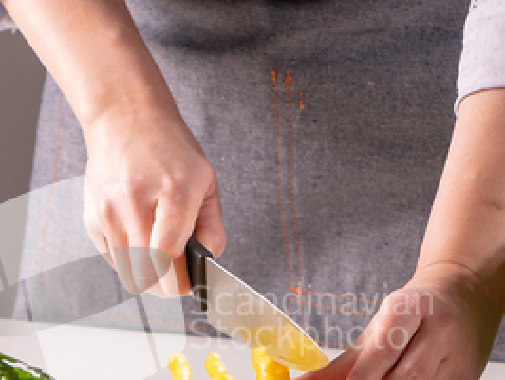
Query: distance camera the knife
Use a full sentence.
Result: In this image, the depth of the knife is roughly 88.8 cm.
Query: What depth does the camera see pixel <105, 303> at? Use a full sentence.
Result: The distance from the camera to pixel <105, 303> comes out to 91.9 cm.
Query: Is the gap between the camera and pixel <310, 206> smaller than 70 cm? True or false?
Result: false
Query: what is distance of pixel <485, 63> to the camera
Tell me briefly.
Result: Pixel <485, 63> sits 93.8 cm from the camera.
Query: Is pixel <145, 109> in excess of 200 cm from the lens? True or false?
Result: false
Query: Can you estimate how far the knife near <247, 312> is from pixel <310, 206>? Use a full sentence.
Result: The estimated distance from the knife near <247, 312> to pixel <310, 206> is 31.2 cm.
Query: Give the 3D distance separating pixel <105, 303> and pixel <485, 63>. Use a full sentence.
Result: The direct distance between pixel <105, 303> and pixel <485, 63> works out to 25.8 cm.
